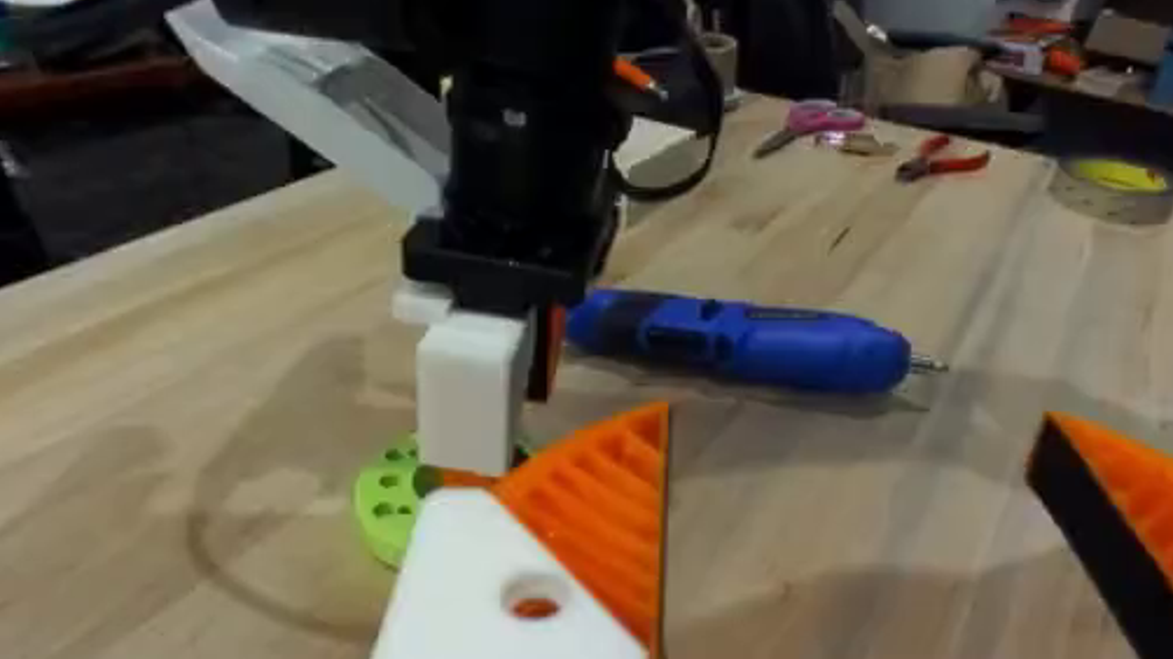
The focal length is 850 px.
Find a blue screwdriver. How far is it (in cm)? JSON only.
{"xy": [746, 342], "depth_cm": 48.3}
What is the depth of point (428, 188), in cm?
30.2
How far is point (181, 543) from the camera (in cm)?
37.4
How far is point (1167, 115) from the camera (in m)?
1.804
